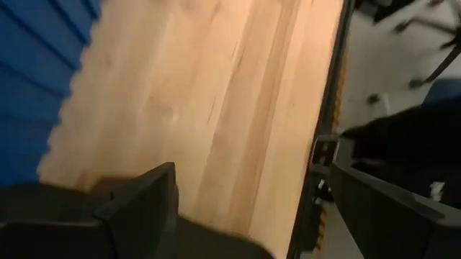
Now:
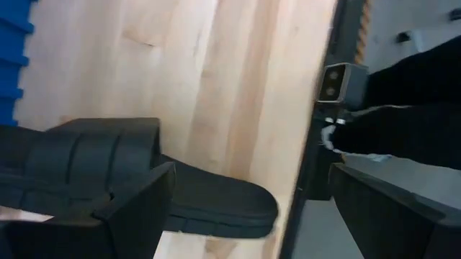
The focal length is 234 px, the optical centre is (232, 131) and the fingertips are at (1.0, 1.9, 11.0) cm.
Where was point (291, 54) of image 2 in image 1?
[289, 122]
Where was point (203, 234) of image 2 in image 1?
out of view
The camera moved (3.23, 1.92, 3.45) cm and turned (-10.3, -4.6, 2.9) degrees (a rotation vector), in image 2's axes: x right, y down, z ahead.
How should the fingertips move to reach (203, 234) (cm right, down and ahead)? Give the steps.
Match in image 1: out of view, so can't triangulate
Depth by eye ≈ 19.2 cm
Right of the camera = (x − centre x) × depth / focal length = (203 − 232) × 19.2 / 234 = -2.4 cm
Down from the camera = (y − centre y) × depth / focal length = (234 − 131) × 19.2 / 234 = 8.5 cm
Offset = (right, down, depth) − fingertips = (-2.4, 8.5, 19.2) − (1.0, 1.9, 11.0) = (-3.4, 6.6, 8.2) cm
Would closing now pinch that exact spot? no
